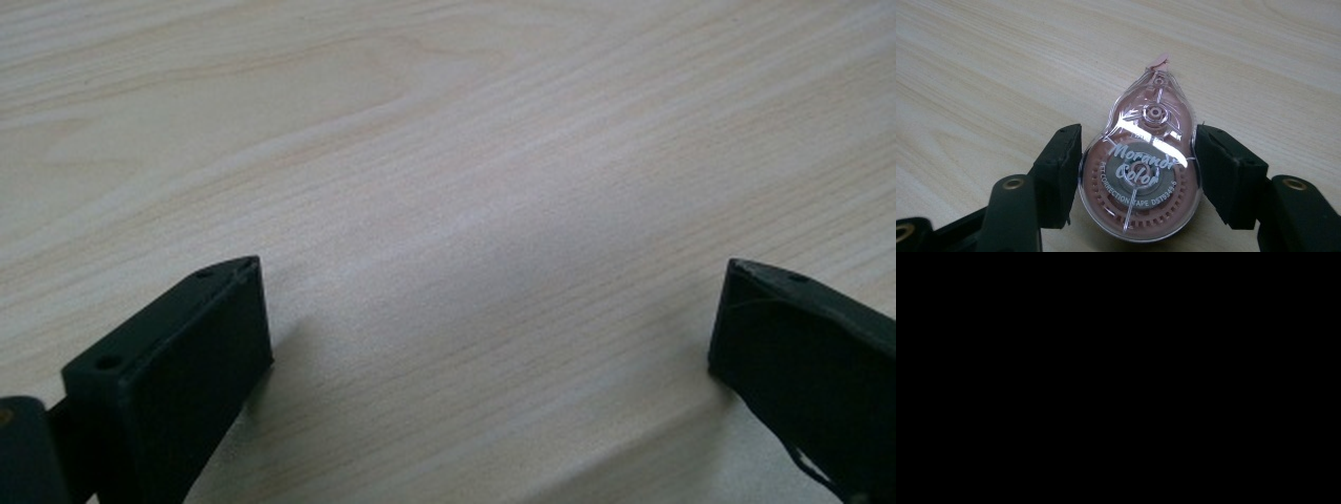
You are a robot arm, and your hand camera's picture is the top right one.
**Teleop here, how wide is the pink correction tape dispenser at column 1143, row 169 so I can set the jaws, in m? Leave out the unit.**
0.042

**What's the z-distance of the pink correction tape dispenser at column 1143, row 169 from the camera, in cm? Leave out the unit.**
7.9

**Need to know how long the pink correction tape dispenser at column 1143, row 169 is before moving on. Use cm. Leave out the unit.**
6.0

